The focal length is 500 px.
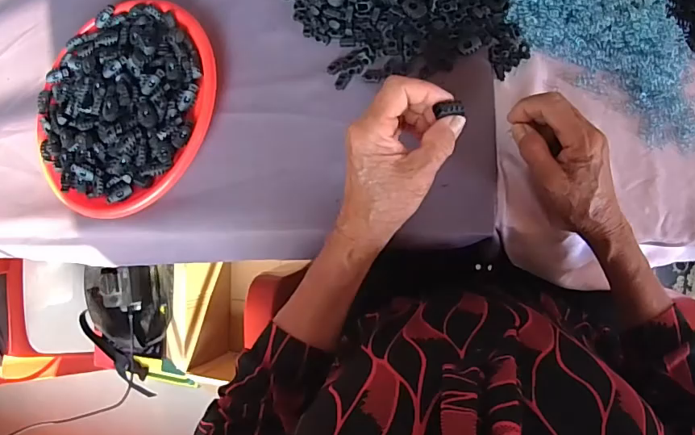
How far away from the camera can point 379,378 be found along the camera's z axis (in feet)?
0.873

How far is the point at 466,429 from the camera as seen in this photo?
207 mm

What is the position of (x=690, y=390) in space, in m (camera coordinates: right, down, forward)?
(0.275, 0.121, 0.307)

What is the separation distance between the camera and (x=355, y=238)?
340 mm

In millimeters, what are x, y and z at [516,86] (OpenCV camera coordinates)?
(146, -118, 407)

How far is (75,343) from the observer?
1463 millimetres

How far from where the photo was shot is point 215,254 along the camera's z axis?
461mm

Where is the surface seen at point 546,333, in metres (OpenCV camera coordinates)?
(0.138, 0.075, 0.316)

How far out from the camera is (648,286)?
33.9 cm

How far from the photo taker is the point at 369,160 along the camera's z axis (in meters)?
0.321

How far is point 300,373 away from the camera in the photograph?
355mm

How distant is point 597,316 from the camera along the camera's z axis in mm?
467
